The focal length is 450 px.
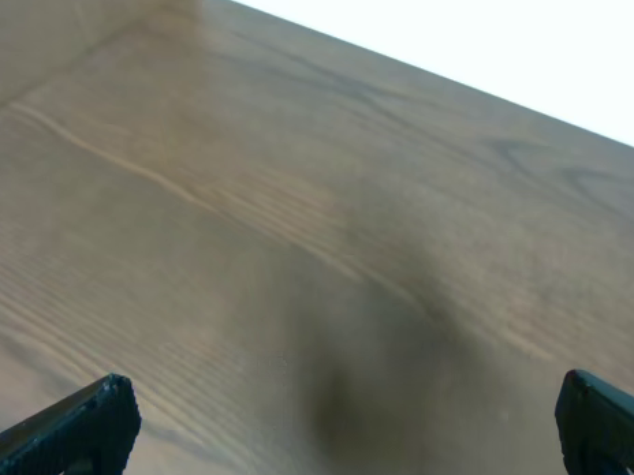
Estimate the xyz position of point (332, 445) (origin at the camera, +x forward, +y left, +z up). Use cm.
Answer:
(32.8, -1.2, -15.5)

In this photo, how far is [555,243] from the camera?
0.446 metres

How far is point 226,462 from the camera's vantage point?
31.9 centimetres

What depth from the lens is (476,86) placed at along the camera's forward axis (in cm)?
59.4

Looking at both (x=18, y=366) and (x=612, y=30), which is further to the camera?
(x=612, y=30)

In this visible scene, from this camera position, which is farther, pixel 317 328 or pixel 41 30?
pixel 41 30

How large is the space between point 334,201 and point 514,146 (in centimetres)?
24.1

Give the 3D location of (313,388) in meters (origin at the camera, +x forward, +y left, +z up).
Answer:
(0.352, 0.002, -0.120)

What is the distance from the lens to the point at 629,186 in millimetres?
499

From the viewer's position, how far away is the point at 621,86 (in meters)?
0.503

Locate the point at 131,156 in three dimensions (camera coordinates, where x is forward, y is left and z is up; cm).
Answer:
(48.9, 20.0, 8.8)

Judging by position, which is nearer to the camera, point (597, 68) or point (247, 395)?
point (247, 395)

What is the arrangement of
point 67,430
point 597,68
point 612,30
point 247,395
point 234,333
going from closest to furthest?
point 67,430, point 247,395, point 234,333, point 612,30, point 597,68

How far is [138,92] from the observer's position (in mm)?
552

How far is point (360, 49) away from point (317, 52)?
6.2 centimetres

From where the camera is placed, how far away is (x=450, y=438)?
1.092 feet

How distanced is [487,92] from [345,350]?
418 mm

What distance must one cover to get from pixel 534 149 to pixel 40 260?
544mm

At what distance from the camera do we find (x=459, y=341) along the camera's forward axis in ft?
1.245

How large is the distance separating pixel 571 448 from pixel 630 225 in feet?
1.569

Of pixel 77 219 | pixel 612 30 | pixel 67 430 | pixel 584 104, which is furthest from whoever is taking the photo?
pixel 584 104

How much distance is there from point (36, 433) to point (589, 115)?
0.640 m

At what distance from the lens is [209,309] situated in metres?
0.389
